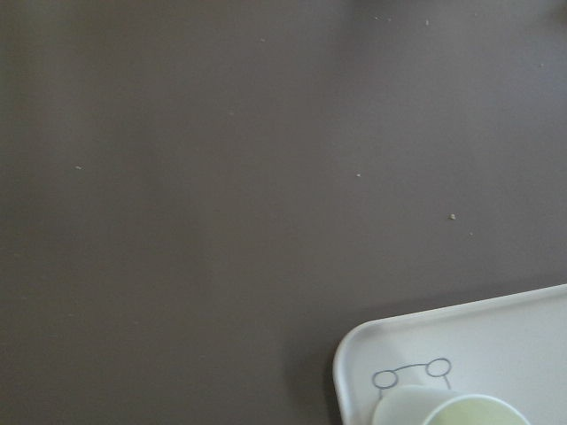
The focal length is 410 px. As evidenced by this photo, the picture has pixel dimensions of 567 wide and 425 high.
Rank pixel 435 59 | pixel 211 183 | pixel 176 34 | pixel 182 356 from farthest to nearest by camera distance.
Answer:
pixel 435 59 > pixel 176 34 > pixel 211 183 > pixel 182 356

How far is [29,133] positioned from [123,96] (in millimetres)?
76

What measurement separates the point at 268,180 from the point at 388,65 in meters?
0.153

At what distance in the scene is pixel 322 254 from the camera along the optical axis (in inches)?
12.85

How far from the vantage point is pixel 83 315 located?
0.297 meters

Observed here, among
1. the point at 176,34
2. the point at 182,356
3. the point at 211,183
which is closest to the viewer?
the point at 182,356

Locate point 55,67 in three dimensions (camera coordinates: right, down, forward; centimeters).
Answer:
(-18.4, -11.9, 33.0)

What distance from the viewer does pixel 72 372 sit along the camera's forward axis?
0.947 ft

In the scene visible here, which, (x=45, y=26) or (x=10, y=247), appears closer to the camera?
(x=10, y=247)

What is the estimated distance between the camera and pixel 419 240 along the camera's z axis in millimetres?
339

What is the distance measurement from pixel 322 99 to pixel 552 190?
21.9 centimetres

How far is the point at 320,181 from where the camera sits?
33.8 centimetres

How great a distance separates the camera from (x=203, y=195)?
324 millimetres

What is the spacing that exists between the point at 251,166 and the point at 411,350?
19.1 cm

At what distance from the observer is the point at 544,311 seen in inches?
13.27

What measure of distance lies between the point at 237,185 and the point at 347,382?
0.565ft

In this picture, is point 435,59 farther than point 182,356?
Yes

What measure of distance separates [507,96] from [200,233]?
11.88 inches

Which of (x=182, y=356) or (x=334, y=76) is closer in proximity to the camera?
(x=182, y=356)

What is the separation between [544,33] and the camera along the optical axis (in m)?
0.397

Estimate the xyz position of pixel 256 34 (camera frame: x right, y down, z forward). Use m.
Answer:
(-0.024, -0.157, 0.358)

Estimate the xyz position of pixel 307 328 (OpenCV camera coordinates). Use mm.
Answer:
(18, 87, 314)

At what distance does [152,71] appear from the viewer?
340 millimetres
